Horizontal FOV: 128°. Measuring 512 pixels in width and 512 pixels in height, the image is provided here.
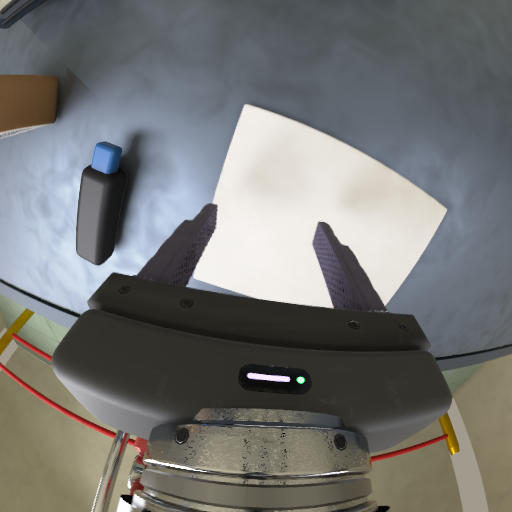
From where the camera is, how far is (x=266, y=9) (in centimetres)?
13.5

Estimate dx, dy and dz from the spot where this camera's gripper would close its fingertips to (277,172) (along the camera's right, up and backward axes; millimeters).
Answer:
(12, 56, -16)

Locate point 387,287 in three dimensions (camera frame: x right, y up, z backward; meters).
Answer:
(0.186, -0.045, -0.287)

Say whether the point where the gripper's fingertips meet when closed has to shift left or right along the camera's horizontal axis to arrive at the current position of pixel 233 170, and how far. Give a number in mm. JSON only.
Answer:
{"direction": "left", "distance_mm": 33}

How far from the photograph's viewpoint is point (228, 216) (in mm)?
249

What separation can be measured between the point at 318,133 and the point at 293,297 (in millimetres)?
204

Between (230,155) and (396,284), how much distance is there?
27.5 centimetres

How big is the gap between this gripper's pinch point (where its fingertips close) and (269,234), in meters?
0.052

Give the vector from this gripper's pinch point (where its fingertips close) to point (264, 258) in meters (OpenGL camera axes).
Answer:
(0.001, -0.032, -0.067)

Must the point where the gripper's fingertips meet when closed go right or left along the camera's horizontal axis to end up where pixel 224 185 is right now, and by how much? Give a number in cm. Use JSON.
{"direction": "left", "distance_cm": 4.3}

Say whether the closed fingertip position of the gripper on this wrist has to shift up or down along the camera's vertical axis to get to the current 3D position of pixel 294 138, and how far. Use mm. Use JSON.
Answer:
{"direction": "up", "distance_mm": 87}

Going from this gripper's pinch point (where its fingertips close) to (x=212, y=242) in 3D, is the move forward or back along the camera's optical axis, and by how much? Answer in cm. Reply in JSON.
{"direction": "forward", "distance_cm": 6.0}

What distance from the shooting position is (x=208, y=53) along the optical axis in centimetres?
16.5

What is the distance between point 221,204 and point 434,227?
273mm

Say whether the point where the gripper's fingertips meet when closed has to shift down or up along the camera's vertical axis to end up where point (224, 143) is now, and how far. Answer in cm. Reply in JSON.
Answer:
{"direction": "up", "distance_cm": 8.7}

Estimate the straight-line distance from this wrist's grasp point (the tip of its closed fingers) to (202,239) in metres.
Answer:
0.070

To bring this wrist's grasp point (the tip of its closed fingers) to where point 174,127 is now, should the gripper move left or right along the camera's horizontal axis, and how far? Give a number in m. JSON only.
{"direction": "left", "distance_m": 0.096}

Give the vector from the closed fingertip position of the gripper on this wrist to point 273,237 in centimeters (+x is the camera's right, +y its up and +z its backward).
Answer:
(1.0, -0.8, -5.3)

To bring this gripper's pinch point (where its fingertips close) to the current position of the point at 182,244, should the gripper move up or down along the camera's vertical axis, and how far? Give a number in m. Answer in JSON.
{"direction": "down", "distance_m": 0.022}

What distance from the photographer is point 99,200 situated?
0.203 metres
